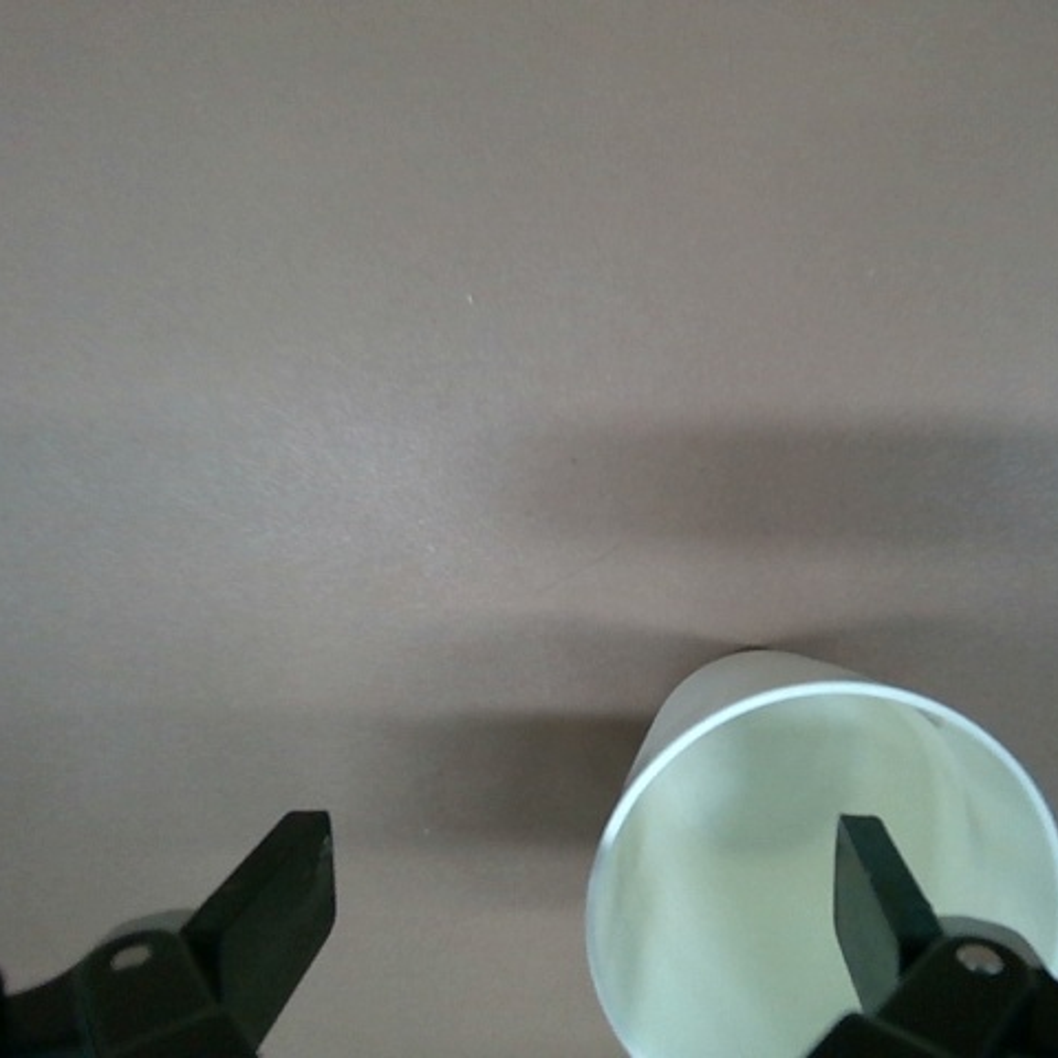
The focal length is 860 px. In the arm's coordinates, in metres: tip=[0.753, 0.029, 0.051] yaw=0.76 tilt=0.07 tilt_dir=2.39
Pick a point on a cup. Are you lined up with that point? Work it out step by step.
Cup: pixel (710, 935)
Where the gripper would land: (583, 861)
Error right in the picture ≈ 0.026 m
Error up in the picture ≈ -0.025 m
Picture right, in the arm's axes = (cos(yaw), sin(yaw)) = (cos(0.76), sin(0.76)) = (0.725, 0.689)
Picture up, in the arm's axes = (-sin(yaw), cos(yaw)) = (-0.689, 0.725)
Move = error right × picture right + error up × picture up = 0.026 × (0.725, 0.689) + (-0.025) × (-0.689, 0.725) = (0.036, 0.000) m
Target = tip + move = (0.753, 0.029) + (0.036, 0.000) = (0.789, 0.029) m
Length of the move = √(0.036² + 0.000²) = 0.036 m
Lined up (within 0.02 m)? 0.036 ≥ 0.02, so no
